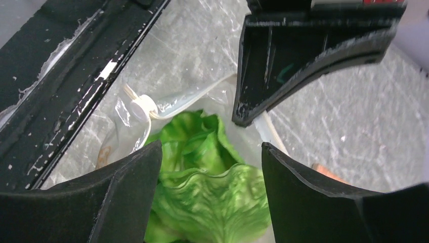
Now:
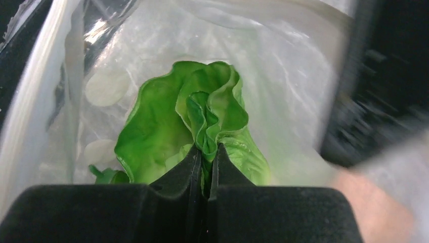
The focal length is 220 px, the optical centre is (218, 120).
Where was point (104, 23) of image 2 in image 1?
[114, 62]
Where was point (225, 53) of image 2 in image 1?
[210, 81]
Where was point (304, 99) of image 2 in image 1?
[279, 114]
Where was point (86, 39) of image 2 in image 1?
[100, 75]
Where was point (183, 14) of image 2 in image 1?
[175, 53]
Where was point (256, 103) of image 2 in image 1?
hidden
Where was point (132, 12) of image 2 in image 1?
[136, 54]
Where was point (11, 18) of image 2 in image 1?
[44, 63]
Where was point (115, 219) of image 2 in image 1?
on the gripper
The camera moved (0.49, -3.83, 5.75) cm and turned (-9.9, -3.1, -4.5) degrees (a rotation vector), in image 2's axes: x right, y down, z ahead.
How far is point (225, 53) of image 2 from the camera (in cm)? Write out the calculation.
Same point in image 1: (210, 81)
Lens distortion: small
Corrected for the turn = (210, 81) rotated by (9.9, 3.1, 4.5) degrees = (227, 40)
Shift in y = 40 − 53 = -13 px
Pixels from centre = 40 − 120 = -80 px
Depth = (focal length × move down − pixels from centre × move ahead) ÷ shift = (220 × (-3.83) − (-80) × 5.75) ÷ (-13) = (-842.6 − (-460)) ÷ (-13) = -382.6 ÷ (-13) = 29.4 cm
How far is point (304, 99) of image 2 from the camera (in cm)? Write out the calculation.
Same point in image 1: (279, 114)
Lens distortion: small
Corrected for the turn = (279, 114) rotated by (9.9, 3.1, 4.5) degrees = (295, 81)
Shift in y = 81 − 99 = -18 px
Pixels from centre = 81 − 120 = -39 px
Depth = (focal length × move down − pixels from centre × move ahead) ÷ shift = (220 × (-3.83) − (-39) × 5.75) ÷ (-18) = (-842.6 − (-224.25)) ÷ (-18) = -618.35 ÷ (-18) = 34.4 cm
